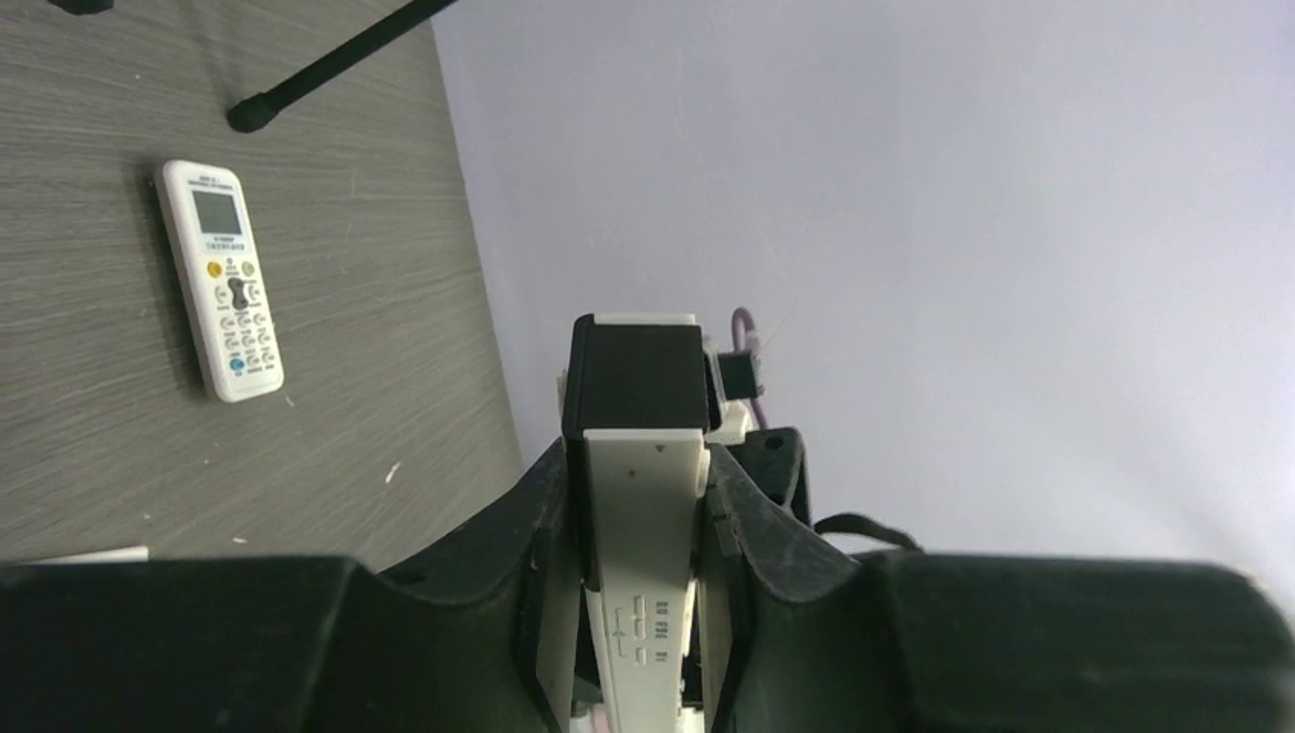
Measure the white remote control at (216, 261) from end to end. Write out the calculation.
True size ~ 13.1 cm
Edge pixels: (193, 163), (249, 398)
Size in the image = sqrt((249 - 193)**2 + (398 - 163)**2) = 242 px
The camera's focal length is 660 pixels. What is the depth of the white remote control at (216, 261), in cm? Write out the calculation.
Distance from the camera = focal length * true size / size in the image = 660 * 13.1 / 242 = 35.7 cm
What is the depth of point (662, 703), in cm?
17.6
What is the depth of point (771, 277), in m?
0.79
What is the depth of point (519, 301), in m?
0.82
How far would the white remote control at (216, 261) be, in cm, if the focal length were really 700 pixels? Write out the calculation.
Distance from the camera = focal length * true size / size in the image = 700 * 13.1 / 242 = 37.9 cm
